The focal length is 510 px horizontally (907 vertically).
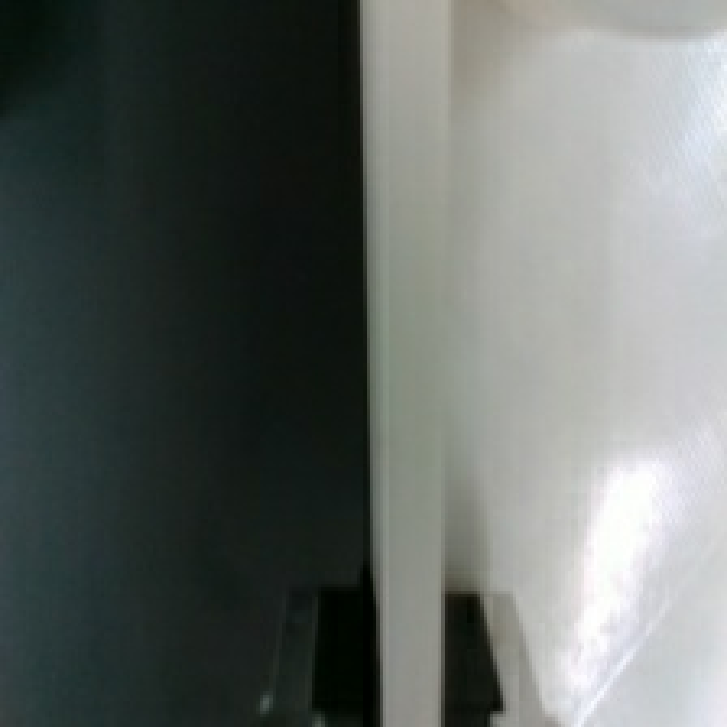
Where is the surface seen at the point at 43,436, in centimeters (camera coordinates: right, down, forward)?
(-9.8, 1.3, 15.6)

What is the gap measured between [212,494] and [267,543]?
0.064 ft

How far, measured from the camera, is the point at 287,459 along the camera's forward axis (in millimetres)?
164

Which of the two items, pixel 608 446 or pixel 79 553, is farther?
pixel 79 553

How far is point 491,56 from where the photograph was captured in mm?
128

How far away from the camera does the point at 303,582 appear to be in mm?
170

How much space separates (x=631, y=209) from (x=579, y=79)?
24 millimetres

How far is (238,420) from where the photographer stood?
160 mm

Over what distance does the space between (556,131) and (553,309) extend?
0.026 meters

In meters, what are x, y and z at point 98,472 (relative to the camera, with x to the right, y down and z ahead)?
(-0.083, 0.020, 0.159)

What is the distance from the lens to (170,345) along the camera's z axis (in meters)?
0.155

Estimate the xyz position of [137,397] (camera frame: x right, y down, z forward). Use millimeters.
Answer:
(-70, 7, 157)

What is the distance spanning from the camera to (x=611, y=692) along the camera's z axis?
0.495 ft

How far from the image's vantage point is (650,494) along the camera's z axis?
144 millimetres

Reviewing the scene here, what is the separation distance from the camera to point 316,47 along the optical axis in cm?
14.8

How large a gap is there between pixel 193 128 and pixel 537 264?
98 millimetres

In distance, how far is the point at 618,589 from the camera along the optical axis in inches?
5.77

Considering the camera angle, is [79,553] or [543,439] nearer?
[543,439]

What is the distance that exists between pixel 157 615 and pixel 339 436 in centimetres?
6.8

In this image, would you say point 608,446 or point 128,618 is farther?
point 128,618

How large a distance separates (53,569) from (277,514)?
70 mm
